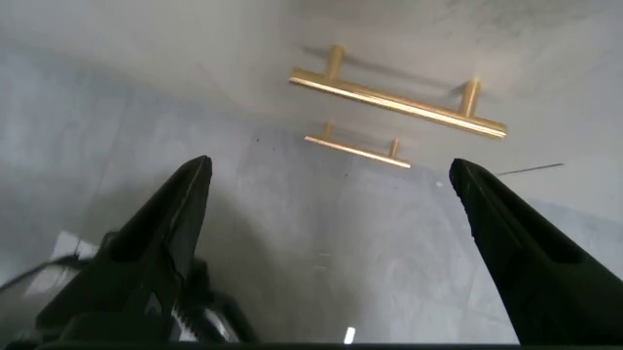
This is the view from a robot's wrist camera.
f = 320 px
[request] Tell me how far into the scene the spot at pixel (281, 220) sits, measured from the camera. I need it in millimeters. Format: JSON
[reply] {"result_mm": 653}
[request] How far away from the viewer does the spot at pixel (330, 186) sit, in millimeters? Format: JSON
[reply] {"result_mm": 653}
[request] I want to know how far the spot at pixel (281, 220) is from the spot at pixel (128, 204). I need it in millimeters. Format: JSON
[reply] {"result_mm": 326}
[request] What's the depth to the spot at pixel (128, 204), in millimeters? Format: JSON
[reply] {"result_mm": 666}
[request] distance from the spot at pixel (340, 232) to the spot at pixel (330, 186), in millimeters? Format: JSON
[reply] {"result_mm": 97}
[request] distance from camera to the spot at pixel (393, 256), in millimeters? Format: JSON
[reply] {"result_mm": 639}
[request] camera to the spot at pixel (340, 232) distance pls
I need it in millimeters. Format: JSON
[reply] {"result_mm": 647}
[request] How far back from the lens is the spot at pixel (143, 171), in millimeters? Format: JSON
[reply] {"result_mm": 670}
